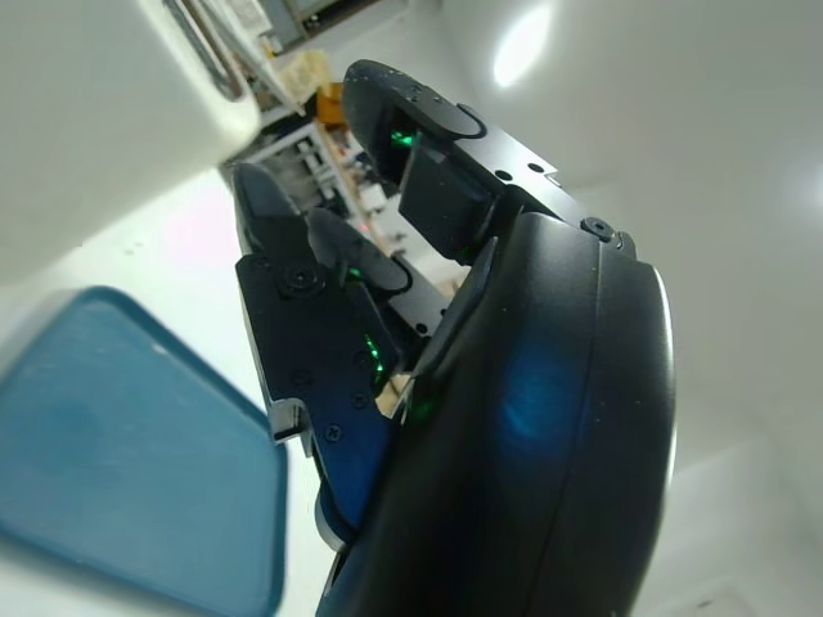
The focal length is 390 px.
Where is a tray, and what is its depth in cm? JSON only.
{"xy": [116, 463], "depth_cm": 23.2}
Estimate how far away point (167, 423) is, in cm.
28.2
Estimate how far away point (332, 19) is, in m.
5.24
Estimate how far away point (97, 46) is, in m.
0.14
